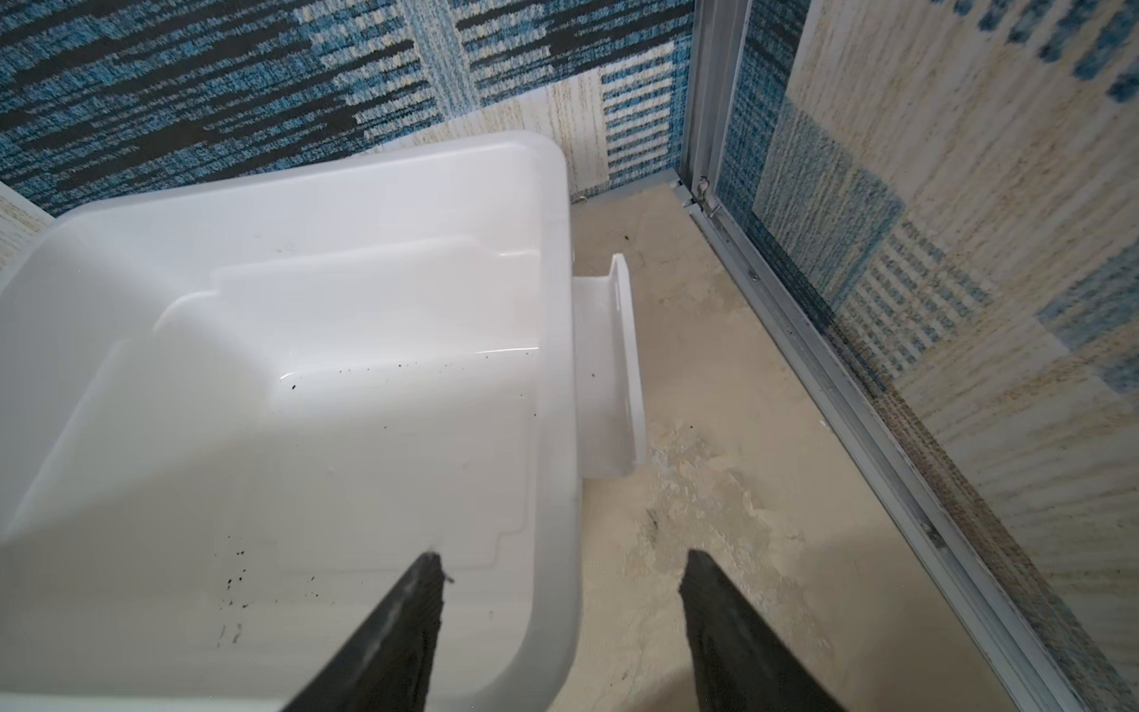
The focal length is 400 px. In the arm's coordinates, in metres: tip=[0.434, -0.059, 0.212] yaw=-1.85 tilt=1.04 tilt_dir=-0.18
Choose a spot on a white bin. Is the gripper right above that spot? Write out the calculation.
White bin: pixel (294, 401)
Where the gripper would land: (571, 586)
Error right in the image ≈ -0.275 m
Error up in the image ≈ 0.153 m
Image right, in the arm's axes = (cos(yaw), sin(yaw)) = (cos(-1.85), sin(-1.85)) = (-0.276, -0.961)
Image up, in the arm's axes = (-sin(yaw), cos(yaw)) = (0.961, -0.276)
Move = error right × image right + error up × image up = -0.275 × (-0.276, -0.961) + 0.153 × (0.961, -0.276) = (0.223, 0.222) m
Goal = tip + move = (0.434, -0.059) + (0.223, 0.222) = (0.657, 0.163) m
Length of the move = √(0.223² + 0.222²) = 0.315 m
Lined up (within 0.02 m)? 0.315 ≥ 0.02, so no
